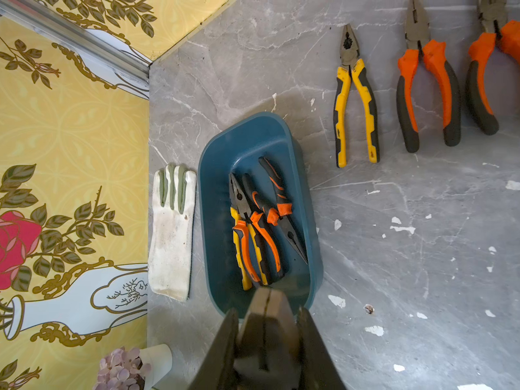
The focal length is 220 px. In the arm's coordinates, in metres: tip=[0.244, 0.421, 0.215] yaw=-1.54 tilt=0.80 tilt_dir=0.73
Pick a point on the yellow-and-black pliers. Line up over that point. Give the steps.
Yellow-and-black pliers: pixel (353, 71)
Where the gripper would land: (359, 260)
Error right in the image ≈ 0.005 m (measured in the arm's xy plane; from this camera angle, the point appears left of the landing spot)
Error up in the image ≈ 0.219 m
Image right, in the arm's axes = (cos(yaw), sin(yaw)) = (cos(-1.54), sin(-1.54)) = (0.031, -1.000)
Image up, in the arm's axes = (-sin(yaw), cos(yaw)) = (1.000, 0.031)
Move = error right × image right + error up × image up = 0.005 × (0.031, -1.000) + 0.219 × (1.000, 0.031) = (0.219, 0.002) m
New position = tip + move = (0.244, 0.421) + (0.219, 0.002) = (0.463, 0.423) m
Distance to move = √(0.219² + 0.002²) = 0.219 m
Lined up before moving (within 0.02 m)? 0.219 ≥ 0.02, so no
